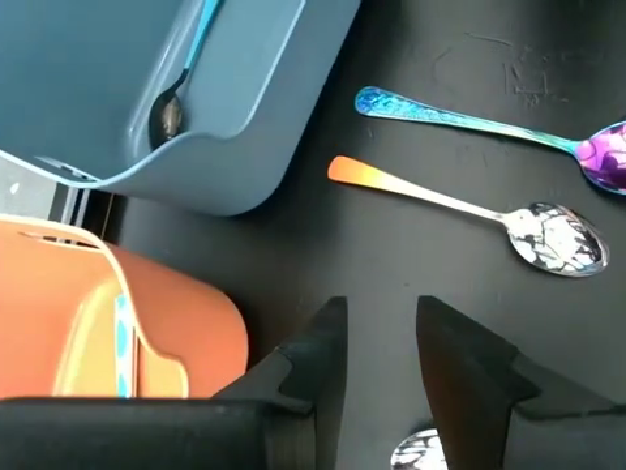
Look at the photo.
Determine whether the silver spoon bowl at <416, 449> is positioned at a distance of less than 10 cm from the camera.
no
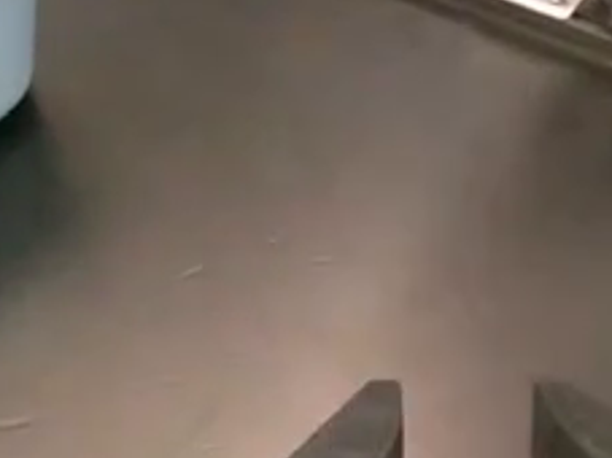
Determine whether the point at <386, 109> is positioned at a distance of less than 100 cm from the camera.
yes
